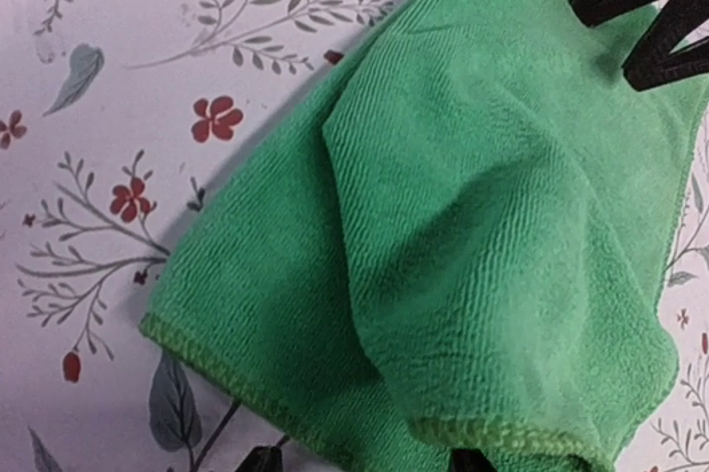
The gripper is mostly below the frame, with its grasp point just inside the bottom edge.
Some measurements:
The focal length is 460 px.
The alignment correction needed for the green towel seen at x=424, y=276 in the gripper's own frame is fourteen millimetres right and thirty-two millimetres up.
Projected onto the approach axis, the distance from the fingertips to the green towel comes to thirty-one millimetres.
